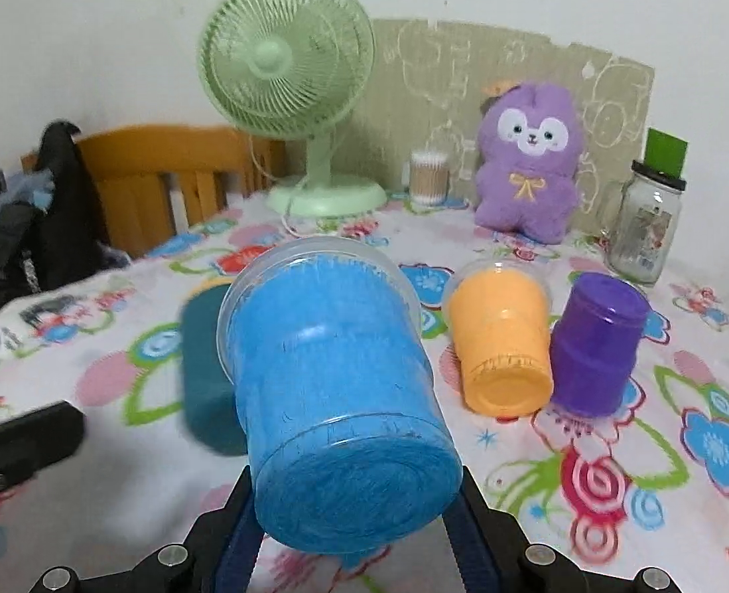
1. Looking at this photo, what's the depth of point (515, 258)? Give it in centimeters. Number only.
43.5
2. Relative to the camera, is point (117, 242) farther off than point (639, 537)?
Yep
3. Is point (653, 230) less than 90 cm from the camera?
Yep
